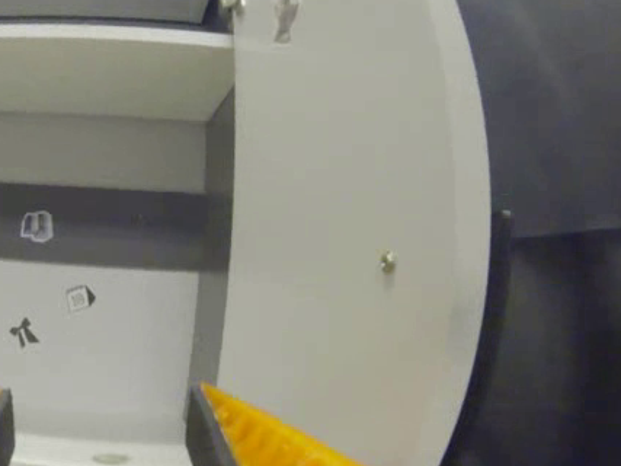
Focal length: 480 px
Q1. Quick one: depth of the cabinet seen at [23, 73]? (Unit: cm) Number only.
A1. 40.6

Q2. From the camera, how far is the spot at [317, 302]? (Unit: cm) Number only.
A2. 21.9

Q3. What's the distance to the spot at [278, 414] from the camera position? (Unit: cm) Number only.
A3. 24.0

